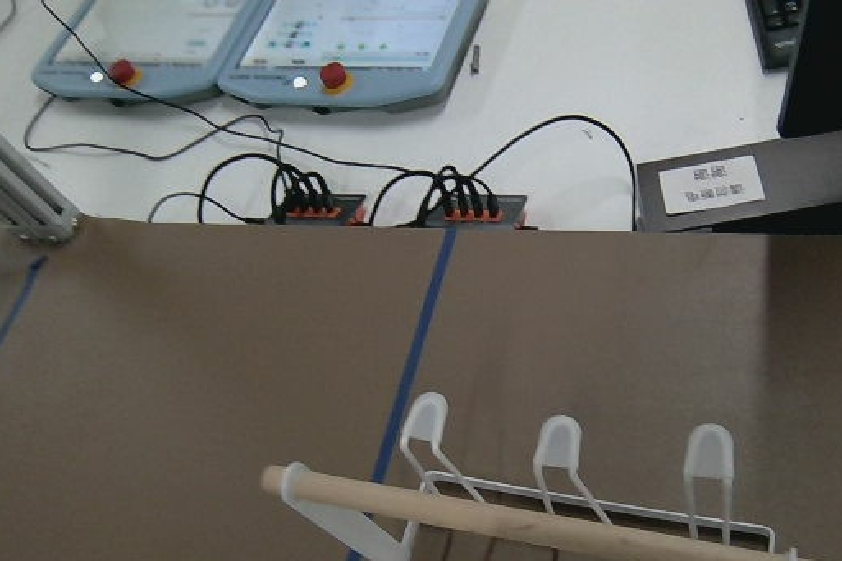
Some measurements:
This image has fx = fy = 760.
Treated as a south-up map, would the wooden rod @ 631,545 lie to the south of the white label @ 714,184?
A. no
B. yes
A.

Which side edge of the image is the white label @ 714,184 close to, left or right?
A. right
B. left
A.

